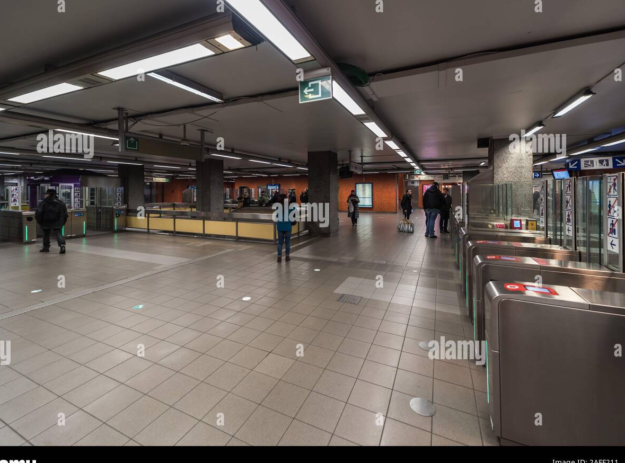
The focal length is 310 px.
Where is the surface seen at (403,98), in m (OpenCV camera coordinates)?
(1.67, -2.45, 5.78)

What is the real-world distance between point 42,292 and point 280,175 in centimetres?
2156

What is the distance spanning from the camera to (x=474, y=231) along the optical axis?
5.31 meters

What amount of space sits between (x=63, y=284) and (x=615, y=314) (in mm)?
6844

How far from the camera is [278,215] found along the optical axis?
7.03 meters

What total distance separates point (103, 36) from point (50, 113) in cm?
470

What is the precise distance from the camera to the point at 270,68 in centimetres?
432

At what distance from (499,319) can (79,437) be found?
2.79m

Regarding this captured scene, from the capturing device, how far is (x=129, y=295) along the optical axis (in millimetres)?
4686

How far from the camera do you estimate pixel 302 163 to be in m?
16.9

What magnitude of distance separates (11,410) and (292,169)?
19.9 meters

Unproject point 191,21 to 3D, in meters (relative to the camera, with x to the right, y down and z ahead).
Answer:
(-1.13, -1.94, 2.84)

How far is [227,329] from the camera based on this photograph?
140 inches

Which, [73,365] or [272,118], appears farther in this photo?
[272,118]

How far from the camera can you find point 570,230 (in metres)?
3.68

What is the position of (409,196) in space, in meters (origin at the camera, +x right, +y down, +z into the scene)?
(4.09, -1.48, 13.21)

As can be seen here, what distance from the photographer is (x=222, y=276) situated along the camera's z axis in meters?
5.88

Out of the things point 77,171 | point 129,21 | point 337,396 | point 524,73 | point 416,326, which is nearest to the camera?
point 337,396

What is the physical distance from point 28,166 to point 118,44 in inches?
725

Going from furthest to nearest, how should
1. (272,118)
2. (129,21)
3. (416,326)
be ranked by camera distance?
(272,118) → (416,326) → (129,21)

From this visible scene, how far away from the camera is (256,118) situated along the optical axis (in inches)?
278

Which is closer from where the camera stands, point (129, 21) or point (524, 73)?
point (129, 21)

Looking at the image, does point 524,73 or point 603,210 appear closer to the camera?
point 603,210
